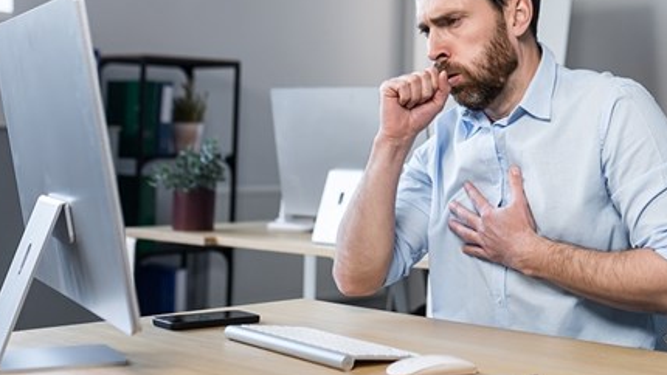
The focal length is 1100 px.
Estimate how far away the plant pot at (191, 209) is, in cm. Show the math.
Edge pixels: (200, 186), (200, 232)
True span ≈ 14.9 cm
Span in pixels = 232 − 186 = 46 px
Depth = focal length × true span ÷ span in pixels = 1100 × 14.9 ÷ 46 = 356.3 cm
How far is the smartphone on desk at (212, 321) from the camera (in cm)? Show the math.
Edge pixels: (153, 324), (257, 314)
True span ≈ 16.2 cm
Span in pixels = √((257 − 153)² + (324 − 314)²) = 104 px
Depth = focal length × true span ÷ span in pixels = 1100 × 16.2 ÷ 104 = 171.3 cm
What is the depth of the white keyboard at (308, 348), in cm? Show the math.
Edge pixels: (224, 328), (414, 355)
True span ≈ 25.7 cm
Span in pixels = √((414 − 224)² + (355 − 328)²) = 192 px
Depth = focal length × true span ÷ span in pixels = 1100 × 25.7 ÷ 192 = 147.2 cm
